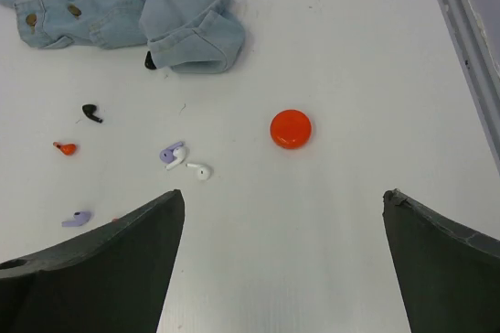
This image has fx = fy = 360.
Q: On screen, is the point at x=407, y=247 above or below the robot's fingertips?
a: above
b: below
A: b
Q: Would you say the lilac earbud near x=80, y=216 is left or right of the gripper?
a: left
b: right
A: a
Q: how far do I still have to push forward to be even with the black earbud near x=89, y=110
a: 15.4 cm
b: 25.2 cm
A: b
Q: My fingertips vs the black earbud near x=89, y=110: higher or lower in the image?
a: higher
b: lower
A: b
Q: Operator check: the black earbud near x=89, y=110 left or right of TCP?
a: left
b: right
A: a
